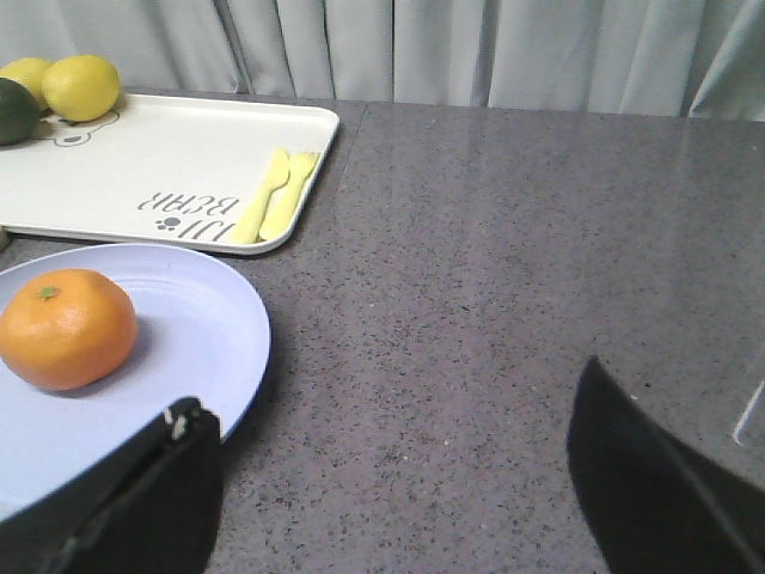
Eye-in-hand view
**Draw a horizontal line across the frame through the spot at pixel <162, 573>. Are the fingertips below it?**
No

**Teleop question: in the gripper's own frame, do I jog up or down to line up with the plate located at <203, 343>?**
Down

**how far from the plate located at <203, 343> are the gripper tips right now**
297 millimeters

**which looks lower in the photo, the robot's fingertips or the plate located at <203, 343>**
The robot's fingertips

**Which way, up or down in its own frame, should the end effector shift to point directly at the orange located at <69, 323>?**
Down

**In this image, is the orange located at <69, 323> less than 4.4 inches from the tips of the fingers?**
No

